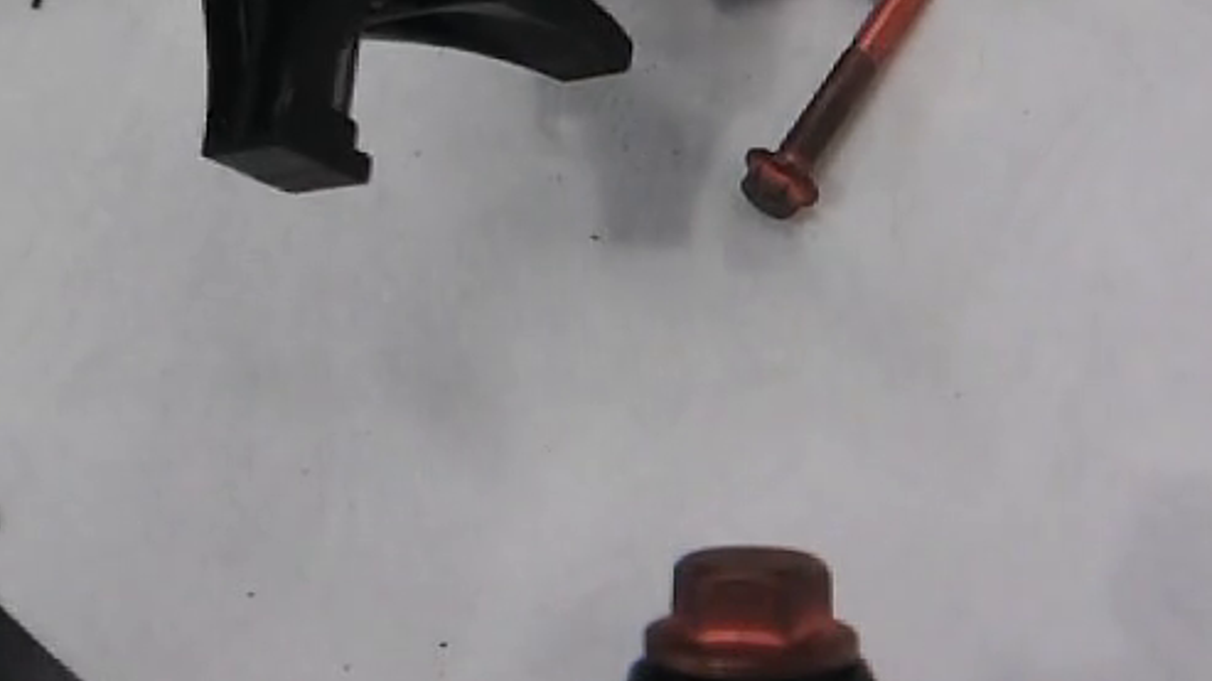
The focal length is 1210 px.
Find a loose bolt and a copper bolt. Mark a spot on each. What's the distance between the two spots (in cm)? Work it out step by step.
Loose bolt: at (837, 94), depth ≈ 29.9 cm
Copper bolt: at (753, 601), depth ≈ 10.4 cm
Difference in the image plane ≈ 9.1 cm
Depth difference = 29.9 − 10.4 = 19.5 cm
Total distance = √(difference in the image plane² + depth difference²) = √(9.1² + 19.5²) = 21.5 cm
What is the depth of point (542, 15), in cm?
21.2
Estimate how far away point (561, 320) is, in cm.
30.5
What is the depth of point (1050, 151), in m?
0.305
